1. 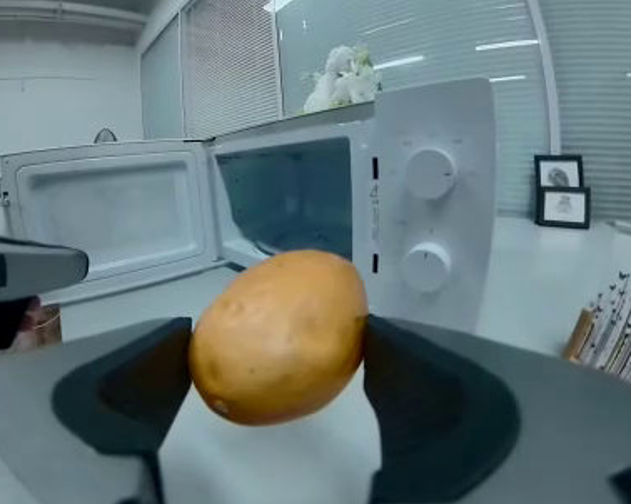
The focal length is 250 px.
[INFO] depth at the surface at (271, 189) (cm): 56.3
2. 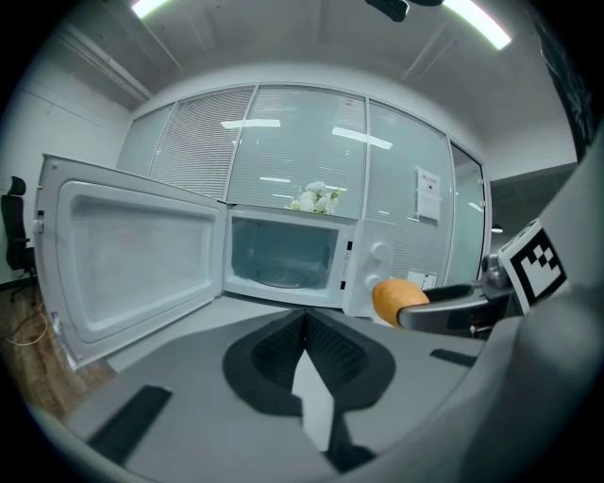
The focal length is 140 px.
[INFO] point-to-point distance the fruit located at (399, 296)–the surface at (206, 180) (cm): 139.3
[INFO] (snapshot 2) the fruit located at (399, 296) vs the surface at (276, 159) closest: fruit located at (399, 296)
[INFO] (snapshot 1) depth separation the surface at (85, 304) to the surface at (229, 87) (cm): 94.5
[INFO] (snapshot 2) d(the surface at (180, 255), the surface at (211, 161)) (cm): 118.5
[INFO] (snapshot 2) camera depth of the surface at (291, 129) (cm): 99.9
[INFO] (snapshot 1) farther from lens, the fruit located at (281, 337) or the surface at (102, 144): surface at (102, 144)
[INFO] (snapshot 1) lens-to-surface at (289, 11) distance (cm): 87.3
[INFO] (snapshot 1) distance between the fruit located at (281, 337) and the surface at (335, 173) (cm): 54.9
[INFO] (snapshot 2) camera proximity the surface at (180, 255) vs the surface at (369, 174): surface at (180, 255)
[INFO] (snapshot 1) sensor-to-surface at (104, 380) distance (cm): 4.5
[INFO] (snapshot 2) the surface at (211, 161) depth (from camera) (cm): 100.2
